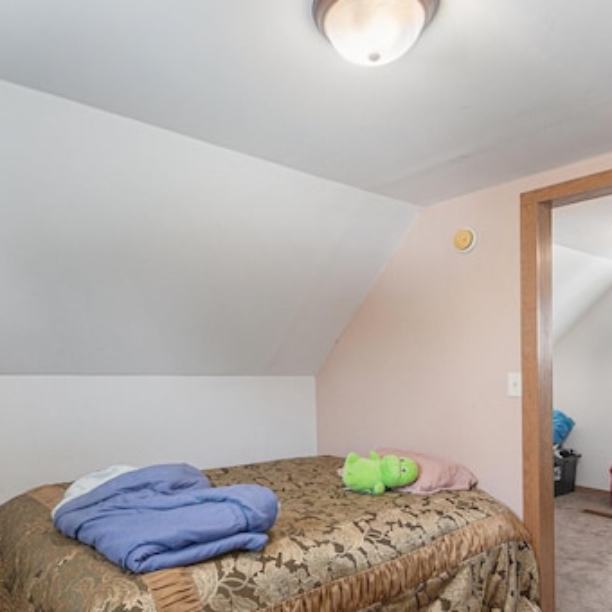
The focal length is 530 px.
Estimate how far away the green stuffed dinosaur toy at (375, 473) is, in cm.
255.7
